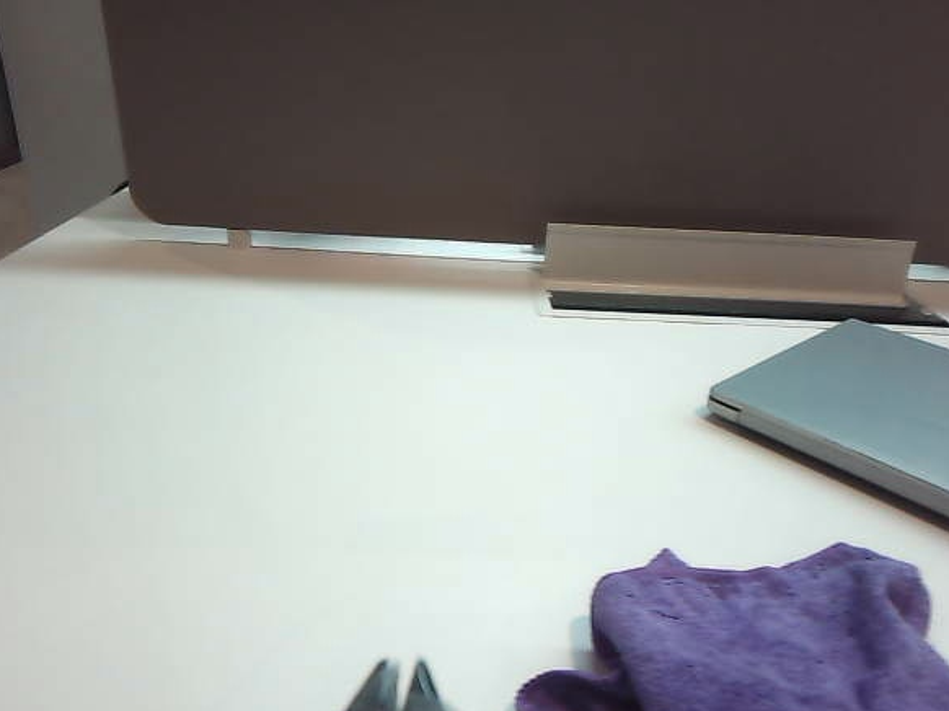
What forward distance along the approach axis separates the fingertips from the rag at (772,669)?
~0.125 m
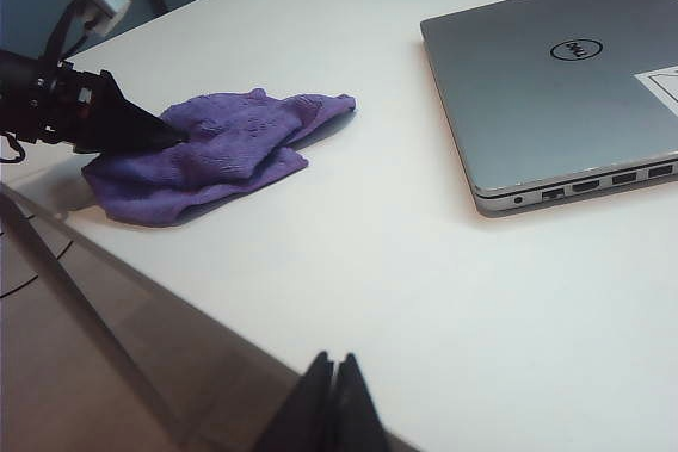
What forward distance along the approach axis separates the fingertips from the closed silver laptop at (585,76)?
~0.321 m
